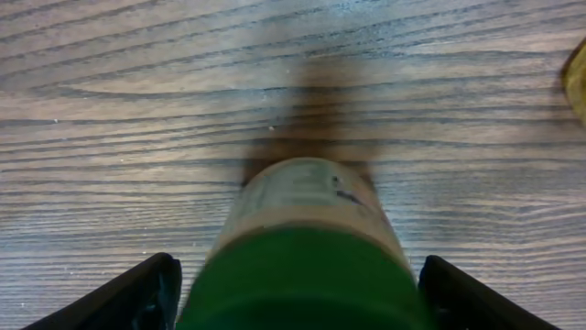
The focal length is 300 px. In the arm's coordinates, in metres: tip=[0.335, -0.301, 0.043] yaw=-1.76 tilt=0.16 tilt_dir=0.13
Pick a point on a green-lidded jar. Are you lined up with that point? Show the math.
Green-lidded jar: pixel (306, 269)
Going straight down, the gripper lands at: (297, 207)
Gap right in the picture ≈ 0.004 m
Gap up in the picture ≈ 0.019 m (as if seen from straight overhead; perspective puts the point's pixel below the landing spot)
Picture right, in the arm's axes = (cos(yaw), sin(yaw)) = (cos(-1.76), sin(-1.76)) = (-0.188, -0.982)
Picture up, in the arm's axes = (-sin(yaw), cos(yaw)) = (0.982, -0.188)
Move = gap right · picture right + gap up · picture up = 0.004 · (-0.188, -0.982) + 0.019 · (0.982, -0.188) = (0.018, -0.007) m
Target = tip + move = (0.335, -0.301) + (0.018, -0.007) = (0.353, -0.308) m
Distance to move = √(0.018² + (-0.007)²) = 0.019 m
Lined up (within 0.02 m)? 0.019 < 0.02, so yes
